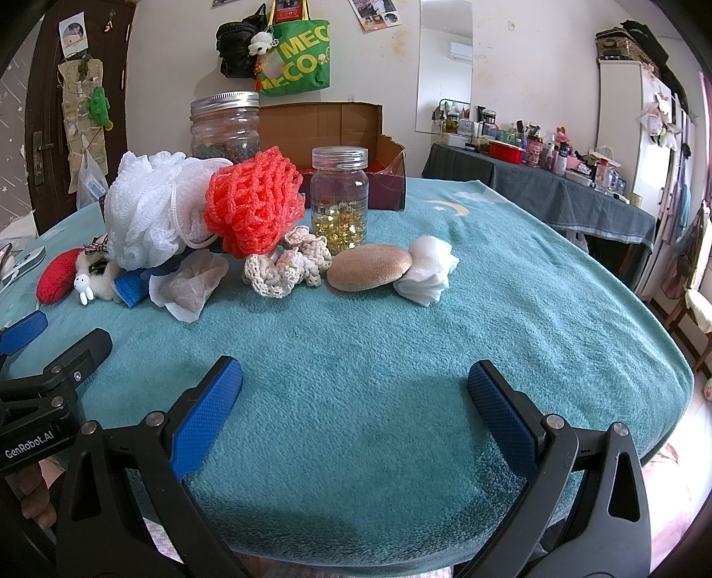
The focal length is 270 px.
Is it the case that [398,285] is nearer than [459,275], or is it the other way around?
[398,285]

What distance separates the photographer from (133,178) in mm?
112

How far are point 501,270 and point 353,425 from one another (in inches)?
6.46

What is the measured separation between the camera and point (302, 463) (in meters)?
0.077

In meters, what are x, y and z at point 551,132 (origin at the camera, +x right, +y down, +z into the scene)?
(1.198, -0.914, 1.151)

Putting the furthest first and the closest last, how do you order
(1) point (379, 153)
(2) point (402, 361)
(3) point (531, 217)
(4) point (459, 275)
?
(1) point (379, 153), (3) point (531, 217), (4) point (459, 275), (2) point (402, 361)

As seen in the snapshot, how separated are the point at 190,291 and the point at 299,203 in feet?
0.270

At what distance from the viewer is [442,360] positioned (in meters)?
0.118

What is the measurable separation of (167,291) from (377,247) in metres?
0.139

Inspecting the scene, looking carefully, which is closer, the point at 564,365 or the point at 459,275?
the point at 564,365

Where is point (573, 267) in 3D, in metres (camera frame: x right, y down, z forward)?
(0.212, -0.015, 0.203)

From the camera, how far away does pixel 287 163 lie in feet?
0.492

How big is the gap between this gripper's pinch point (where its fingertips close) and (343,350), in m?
0.010

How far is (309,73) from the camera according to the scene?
0.918 metres

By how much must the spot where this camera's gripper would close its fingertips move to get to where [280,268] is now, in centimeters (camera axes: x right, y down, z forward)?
(-3.9, -4.4, 1.1)

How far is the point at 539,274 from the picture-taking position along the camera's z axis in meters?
0.190

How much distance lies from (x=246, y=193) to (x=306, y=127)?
1.407 ft

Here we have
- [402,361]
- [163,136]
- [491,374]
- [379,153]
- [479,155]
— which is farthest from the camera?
[163,136]

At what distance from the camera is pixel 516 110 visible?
43.98 inches

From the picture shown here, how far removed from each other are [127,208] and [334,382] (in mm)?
142

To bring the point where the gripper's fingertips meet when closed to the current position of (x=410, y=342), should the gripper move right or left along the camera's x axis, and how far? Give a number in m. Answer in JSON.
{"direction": "right", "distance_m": 0.026}

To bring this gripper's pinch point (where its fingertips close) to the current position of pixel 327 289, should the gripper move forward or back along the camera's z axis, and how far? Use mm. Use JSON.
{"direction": "forward", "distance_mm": 38}

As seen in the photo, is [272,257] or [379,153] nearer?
[272,257]

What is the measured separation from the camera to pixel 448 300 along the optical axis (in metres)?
0.159

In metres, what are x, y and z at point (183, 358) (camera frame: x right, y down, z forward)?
(-0.083, 0.036, 0.111)

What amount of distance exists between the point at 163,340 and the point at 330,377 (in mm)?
93

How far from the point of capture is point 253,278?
0.135 metres
